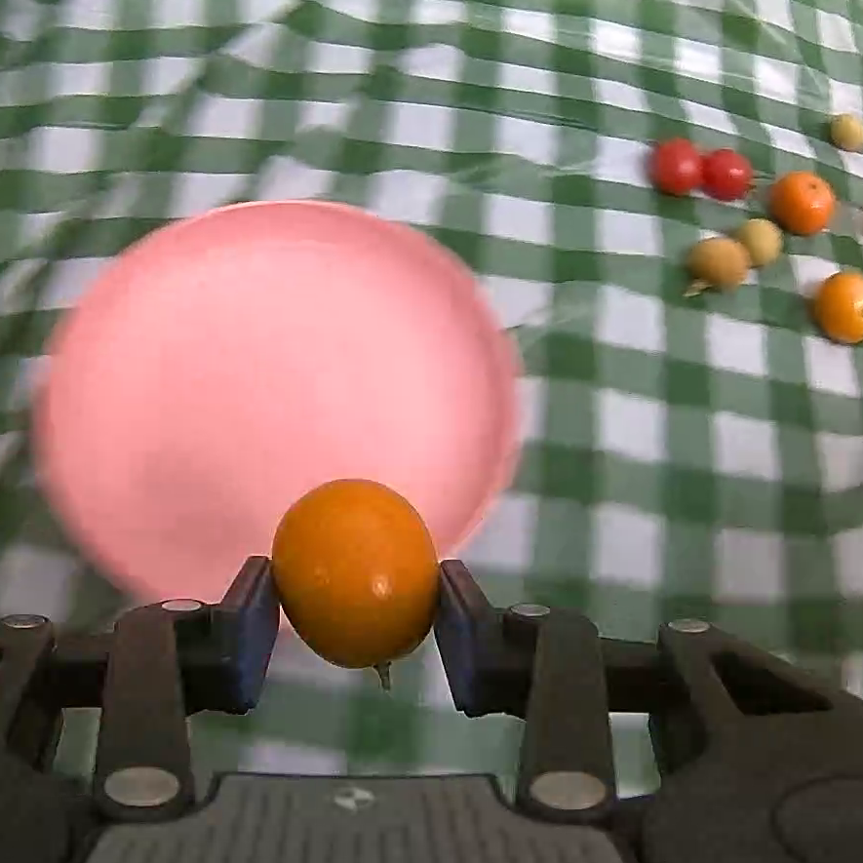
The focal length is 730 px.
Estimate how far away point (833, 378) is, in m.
0.327
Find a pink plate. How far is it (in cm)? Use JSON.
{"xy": [272, 373], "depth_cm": 31.9}
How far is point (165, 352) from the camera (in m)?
0.318
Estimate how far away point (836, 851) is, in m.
0.043
